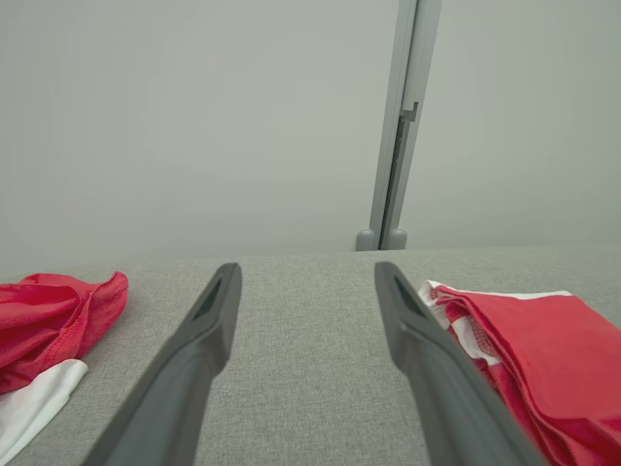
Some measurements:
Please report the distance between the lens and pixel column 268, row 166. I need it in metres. 0.655
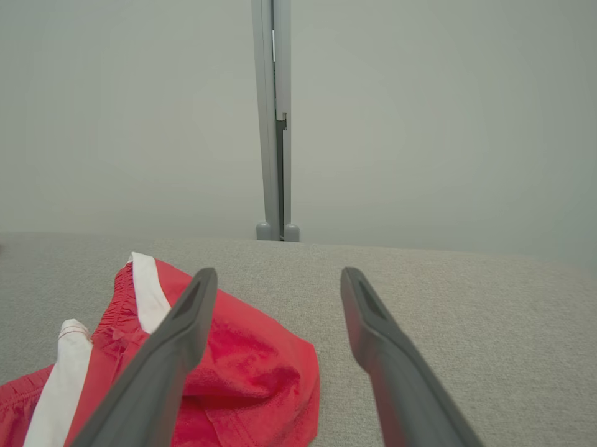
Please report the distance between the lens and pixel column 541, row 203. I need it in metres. 0.698
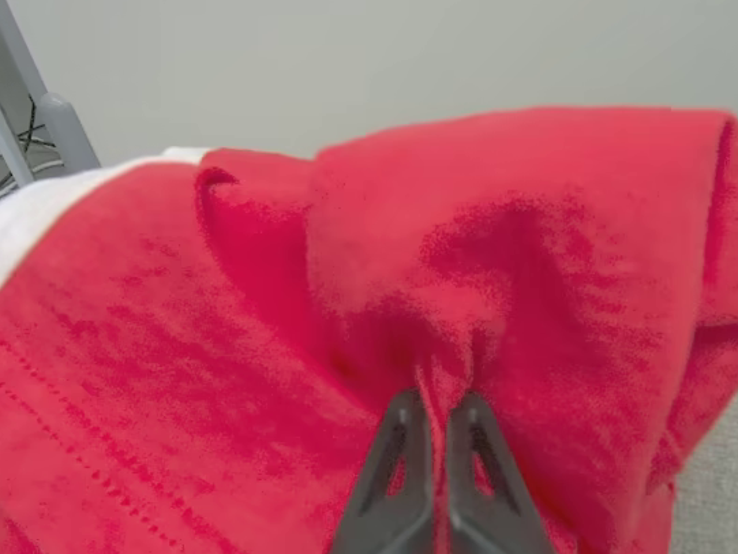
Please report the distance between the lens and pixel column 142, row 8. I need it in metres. 0.694
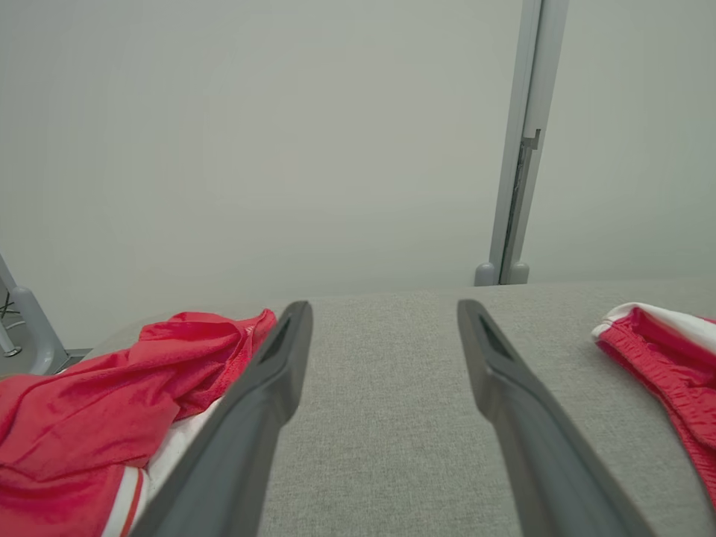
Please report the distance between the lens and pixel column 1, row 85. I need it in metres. 0.616
